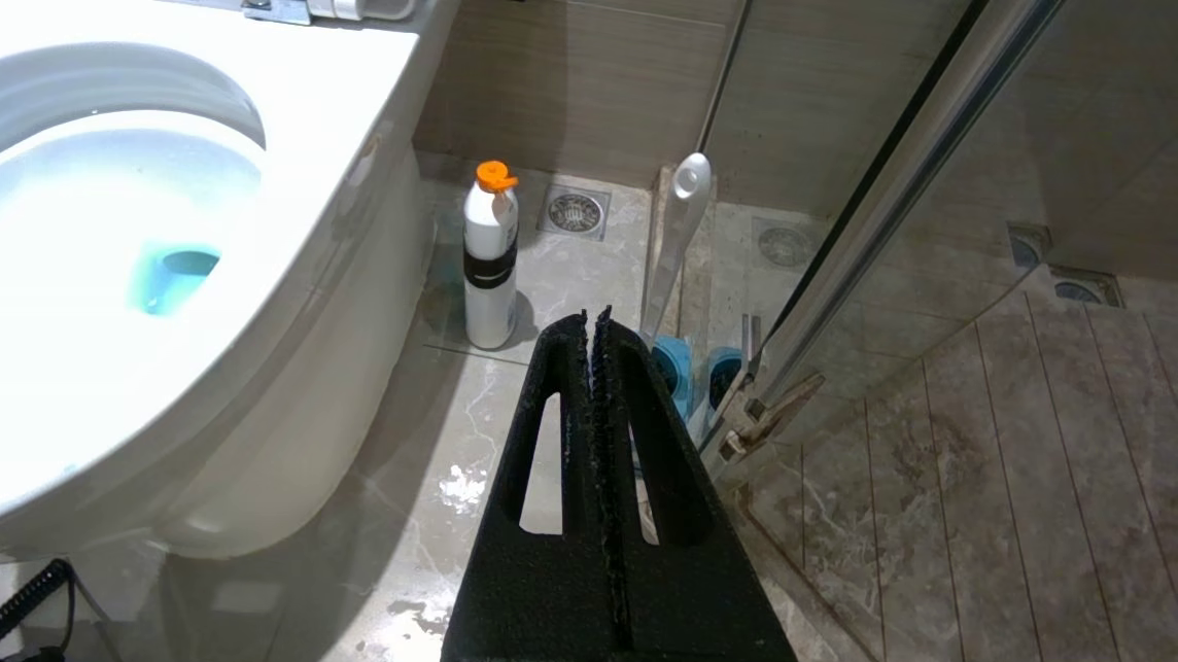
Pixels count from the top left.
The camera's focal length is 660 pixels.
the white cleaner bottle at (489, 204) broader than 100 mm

nope

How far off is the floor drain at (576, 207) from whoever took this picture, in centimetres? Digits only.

102.1

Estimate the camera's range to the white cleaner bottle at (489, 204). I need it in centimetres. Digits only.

67.6

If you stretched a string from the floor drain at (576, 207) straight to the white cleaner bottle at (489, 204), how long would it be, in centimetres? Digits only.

37.4

